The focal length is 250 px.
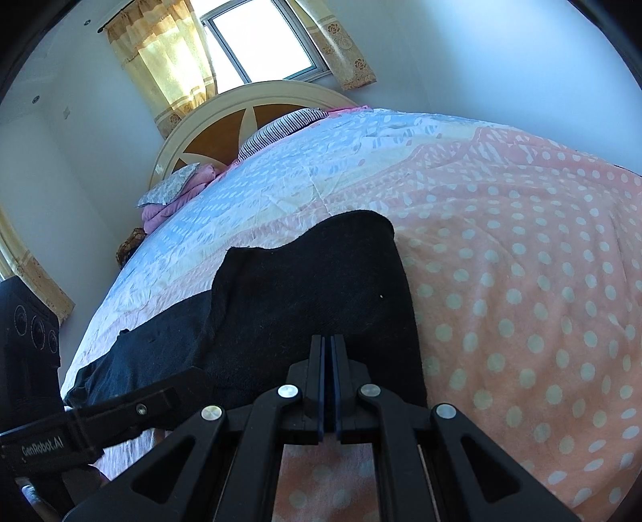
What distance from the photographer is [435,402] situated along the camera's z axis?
0.316 feet

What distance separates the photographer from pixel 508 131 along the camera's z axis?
0.783 ft

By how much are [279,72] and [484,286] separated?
203.9cm

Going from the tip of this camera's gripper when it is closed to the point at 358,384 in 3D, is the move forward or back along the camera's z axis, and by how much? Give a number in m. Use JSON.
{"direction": "back", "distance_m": 0.047}

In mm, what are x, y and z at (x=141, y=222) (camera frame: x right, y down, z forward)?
(-1609, -475, 1721)

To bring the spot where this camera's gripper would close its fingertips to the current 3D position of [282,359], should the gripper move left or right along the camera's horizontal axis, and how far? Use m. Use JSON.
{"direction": "left", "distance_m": 0.024}

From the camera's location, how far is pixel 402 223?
203 millimetres

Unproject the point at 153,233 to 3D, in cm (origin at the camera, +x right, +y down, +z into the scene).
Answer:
(-103.0, -26.2, 123.0)

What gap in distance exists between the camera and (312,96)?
140.0 cm

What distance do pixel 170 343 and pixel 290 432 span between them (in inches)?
8.47

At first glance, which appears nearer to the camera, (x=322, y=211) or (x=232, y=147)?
(x=322, y=211)

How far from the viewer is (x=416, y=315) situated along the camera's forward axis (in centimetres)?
13.3

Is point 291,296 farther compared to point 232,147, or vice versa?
point 232,147

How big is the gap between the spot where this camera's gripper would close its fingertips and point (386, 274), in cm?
5.1

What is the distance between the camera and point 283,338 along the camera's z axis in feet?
0.455

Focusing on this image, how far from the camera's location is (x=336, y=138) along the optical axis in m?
0.641

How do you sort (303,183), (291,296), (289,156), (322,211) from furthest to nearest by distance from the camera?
(289,156), (303,183), (322,211), (291,296)

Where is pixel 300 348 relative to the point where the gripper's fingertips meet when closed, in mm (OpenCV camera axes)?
(-13, 3, 0)

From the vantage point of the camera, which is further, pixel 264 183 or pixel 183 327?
pixel 264 183

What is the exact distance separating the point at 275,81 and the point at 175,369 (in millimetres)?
1825

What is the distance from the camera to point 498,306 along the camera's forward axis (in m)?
0.109

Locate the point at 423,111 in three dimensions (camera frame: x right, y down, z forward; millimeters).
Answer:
(813, -1329, 1555)

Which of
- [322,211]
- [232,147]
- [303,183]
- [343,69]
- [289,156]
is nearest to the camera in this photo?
[322,211]

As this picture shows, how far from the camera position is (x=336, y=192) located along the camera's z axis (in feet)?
1.129

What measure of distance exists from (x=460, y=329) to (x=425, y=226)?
0.325ft

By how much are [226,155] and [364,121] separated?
1.297m

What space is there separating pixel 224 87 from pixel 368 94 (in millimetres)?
1086
